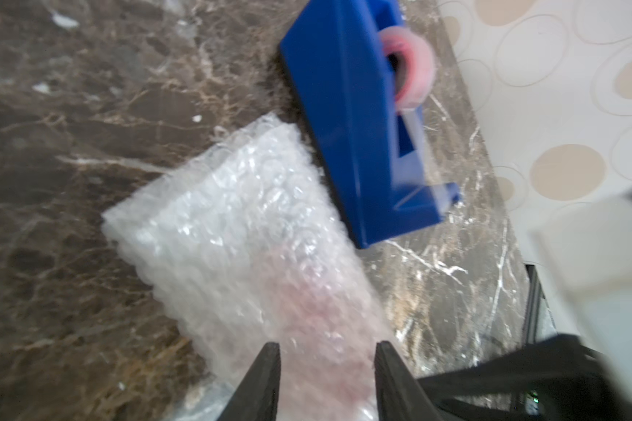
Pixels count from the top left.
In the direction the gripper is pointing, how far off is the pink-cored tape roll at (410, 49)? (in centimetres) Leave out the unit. 10.1
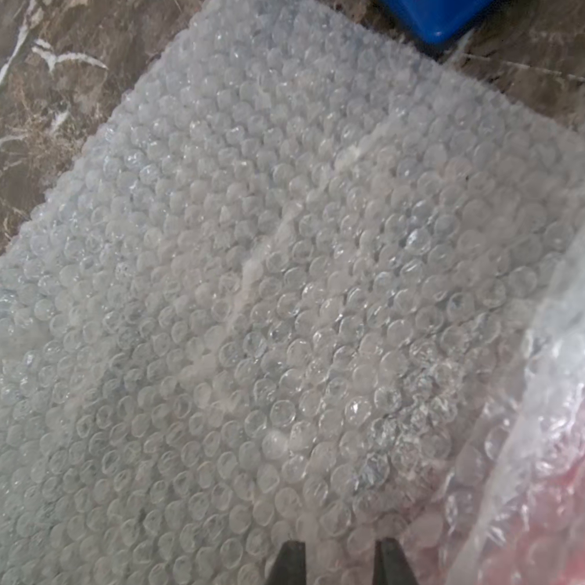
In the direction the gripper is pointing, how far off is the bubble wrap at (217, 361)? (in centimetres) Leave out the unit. 7.8
